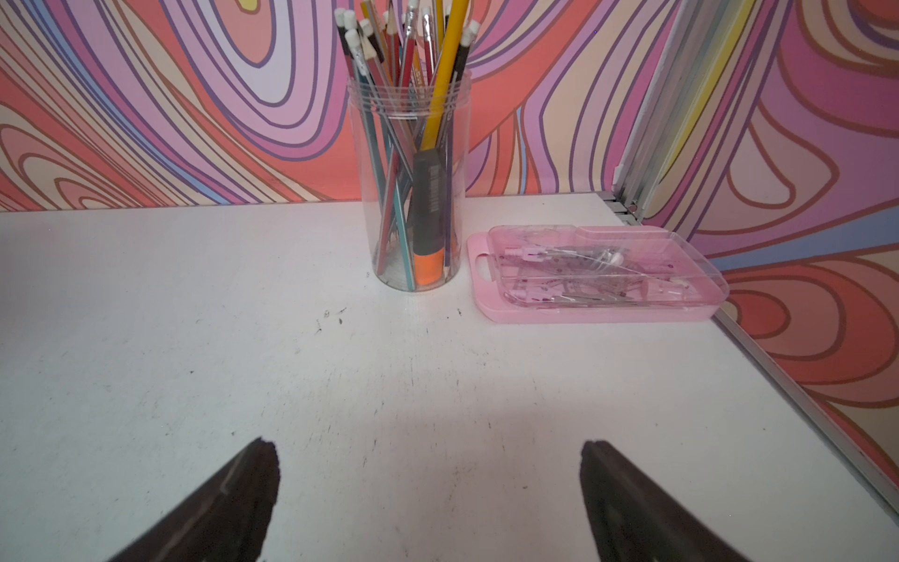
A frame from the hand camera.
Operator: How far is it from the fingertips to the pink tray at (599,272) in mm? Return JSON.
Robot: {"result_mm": 257}
